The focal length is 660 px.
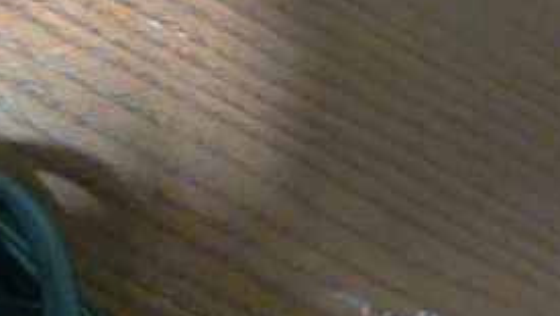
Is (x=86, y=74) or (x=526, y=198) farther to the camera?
(x=526, y=198)

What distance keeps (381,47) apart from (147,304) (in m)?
0.062

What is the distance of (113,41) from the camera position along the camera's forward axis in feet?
0.361

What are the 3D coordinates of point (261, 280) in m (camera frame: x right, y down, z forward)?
(-0.004, 0.021, 0.117)

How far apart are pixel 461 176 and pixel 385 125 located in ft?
0.056

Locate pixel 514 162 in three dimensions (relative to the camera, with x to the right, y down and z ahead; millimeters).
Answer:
(42, 1, 131)

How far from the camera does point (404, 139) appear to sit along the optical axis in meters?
0.125

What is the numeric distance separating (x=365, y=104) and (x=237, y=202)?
0.029m

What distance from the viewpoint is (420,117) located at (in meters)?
0.126

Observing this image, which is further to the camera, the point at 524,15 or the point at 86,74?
the point at 524,15

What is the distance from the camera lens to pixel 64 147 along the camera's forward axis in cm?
10.8

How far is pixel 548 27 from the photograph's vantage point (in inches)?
5.25

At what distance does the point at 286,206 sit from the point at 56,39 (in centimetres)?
4.9

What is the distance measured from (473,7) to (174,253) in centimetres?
7.1

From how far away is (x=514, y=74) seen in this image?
0.430 feet

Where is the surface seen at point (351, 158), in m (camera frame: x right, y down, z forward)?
(0.012, 0.000, 0.122)

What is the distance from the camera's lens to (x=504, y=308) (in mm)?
130

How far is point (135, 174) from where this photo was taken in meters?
0.111

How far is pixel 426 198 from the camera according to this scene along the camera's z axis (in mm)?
126
